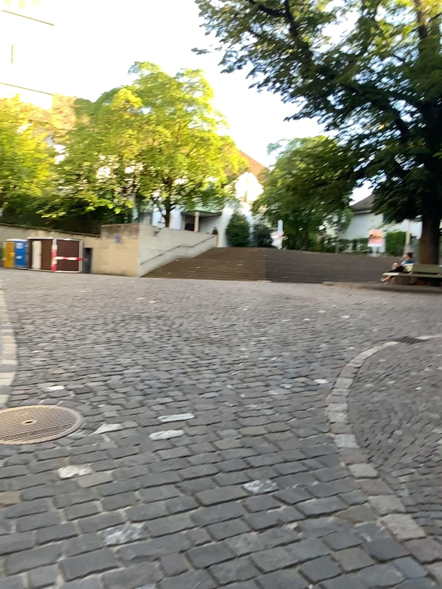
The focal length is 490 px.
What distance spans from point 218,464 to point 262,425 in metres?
0.74

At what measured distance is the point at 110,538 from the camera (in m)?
2.16

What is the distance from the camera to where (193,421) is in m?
3.56

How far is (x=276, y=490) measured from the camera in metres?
2.67

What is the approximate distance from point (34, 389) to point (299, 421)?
87.1 inches

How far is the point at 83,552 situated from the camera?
6.76 feet

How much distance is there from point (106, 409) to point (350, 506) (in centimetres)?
193

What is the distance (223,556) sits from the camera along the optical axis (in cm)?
208

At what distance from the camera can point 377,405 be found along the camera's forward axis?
408 cm

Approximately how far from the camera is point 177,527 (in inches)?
89.6

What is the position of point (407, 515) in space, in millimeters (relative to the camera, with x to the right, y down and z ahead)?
(949, 1152, 2477)

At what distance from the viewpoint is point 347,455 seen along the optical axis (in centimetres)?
316

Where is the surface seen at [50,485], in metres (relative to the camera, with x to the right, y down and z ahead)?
(-0.89, 1.04, 2.58)

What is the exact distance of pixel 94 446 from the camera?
306 centimetres

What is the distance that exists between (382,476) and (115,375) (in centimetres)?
259

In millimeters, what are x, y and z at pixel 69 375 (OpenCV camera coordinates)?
(-1395, 804, 4516)
